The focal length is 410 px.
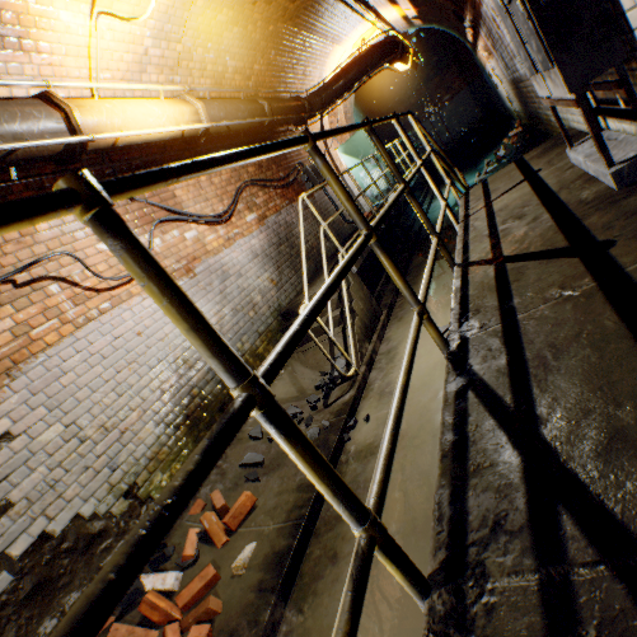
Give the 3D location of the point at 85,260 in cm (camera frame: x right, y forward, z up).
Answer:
(-238, 436, 59)

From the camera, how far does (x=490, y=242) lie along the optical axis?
10.0 feet

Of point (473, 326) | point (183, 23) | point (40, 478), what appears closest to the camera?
point (473, 326)

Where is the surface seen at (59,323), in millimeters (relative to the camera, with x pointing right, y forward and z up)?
(-2378, 3897, -55)

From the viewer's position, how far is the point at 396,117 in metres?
3.91

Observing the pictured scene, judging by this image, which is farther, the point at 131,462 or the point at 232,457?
the point at 232,457

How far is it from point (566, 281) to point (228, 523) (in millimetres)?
3147

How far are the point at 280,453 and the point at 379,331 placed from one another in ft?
7.60

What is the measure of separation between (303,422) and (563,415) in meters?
3.56

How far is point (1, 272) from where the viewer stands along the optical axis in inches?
144

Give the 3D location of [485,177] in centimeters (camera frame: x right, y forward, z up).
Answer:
(427, 1025, 358)

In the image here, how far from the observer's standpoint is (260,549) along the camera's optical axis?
315 cm

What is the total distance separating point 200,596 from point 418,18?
13698mm

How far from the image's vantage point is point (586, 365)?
1342 mm

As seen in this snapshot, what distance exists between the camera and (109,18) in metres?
4.37

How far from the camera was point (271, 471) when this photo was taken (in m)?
4.02

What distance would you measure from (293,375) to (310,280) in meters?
2.64

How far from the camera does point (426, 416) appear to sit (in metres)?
3.47

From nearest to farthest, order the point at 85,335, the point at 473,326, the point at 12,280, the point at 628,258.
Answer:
1. the point at 628,258
2. the point at 473,326
3. the point at 12,280
4. the point at 85,335

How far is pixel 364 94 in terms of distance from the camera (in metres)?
18.1

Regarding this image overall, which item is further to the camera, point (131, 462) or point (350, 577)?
point (131, 462)

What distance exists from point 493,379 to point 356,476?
2133mm

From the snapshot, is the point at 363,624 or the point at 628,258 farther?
the point at 363,624
